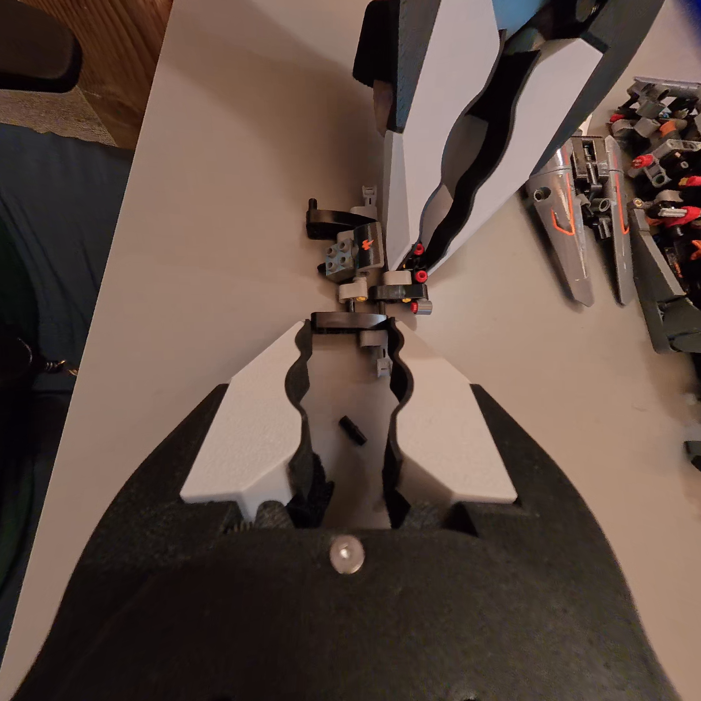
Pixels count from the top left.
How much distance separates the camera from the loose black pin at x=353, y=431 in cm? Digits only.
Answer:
14
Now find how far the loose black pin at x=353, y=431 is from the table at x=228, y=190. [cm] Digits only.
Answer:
15
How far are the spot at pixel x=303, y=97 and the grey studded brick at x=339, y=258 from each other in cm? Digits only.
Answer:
13
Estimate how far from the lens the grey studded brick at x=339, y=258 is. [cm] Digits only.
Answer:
15
